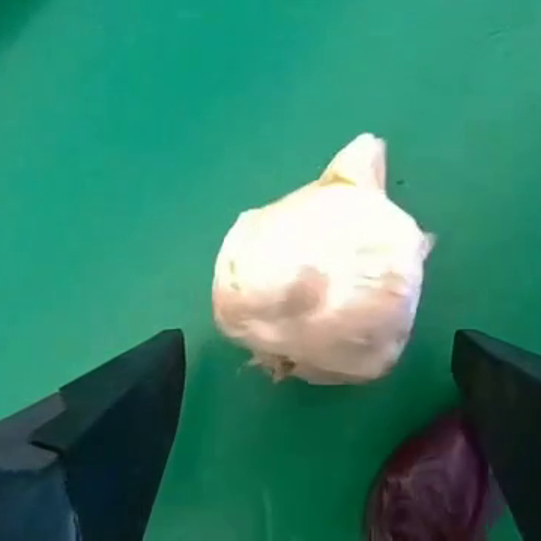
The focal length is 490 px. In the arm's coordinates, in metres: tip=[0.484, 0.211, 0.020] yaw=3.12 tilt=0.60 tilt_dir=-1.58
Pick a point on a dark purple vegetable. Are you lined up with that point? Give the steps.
Dark purple vegetable: pixel (430, 484)
Going straight down, the gripper lands at: (321, 360)
Offset right in the picture ≈ 0.024 m
Offset up in the picture ≈ -0.026 m
Picture right, in the arm's axes = (cos(yaw), sin(yaw)) = (cos(3.12), sin(3.12)) = (-1.000, 0.022)
Picture up, in the arm's axes = (-sin(yaw), cos(yaw)) = (-0.022, -1.000)
Move = offset right × picture right + offset up × picture up = 0.024 × (-1.000, 0.022) + (-0.026) × (-0.022, -1.000) = (-0.023, 0.027) m
Goal = tip + move = (0.484, 0.211) + (-0.023, 0.027) = (0.461, 0.238) m
Distance to move = √((-0.023)² + 0.027²) = 0.035 m
Lined up (within 0.02 m)? 0.035 ≥ 0.02, so no
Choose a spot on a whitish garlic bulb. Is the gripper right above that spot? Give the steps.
Whitish garlic bulb: pixel (320, 293)
Going straight down, the gripper lands at: (321, 360)
Offset right in the picture ≈ -0.001 m
Offset up in the picture ≈ 0.011 m
Picture right, in the arm's axes = (cos(yaw), sin(yaw)) = (cos(3.12), sin(3.12)) = (-1.000, 0.022)
Picture up, in the arm's axes = (-sin(yaw), cos(yaw)) = (-0.022, -1.000)
Move = offset right × picture right + offset up × picture up = -0.001 × (-1.000, 0.022) + 0.011 × (-0.022, -1.000) = (0.001, -0.011) m
Goal = tip + move = (0.484, 0.211) + (0.001, -0.011) = (0.485, 0.200) m
Distance to move = √(0.001² + (-0.011)²) = 0.011 m
Lined up (within 0.02 m)? 0.011 < 0.02, so yes
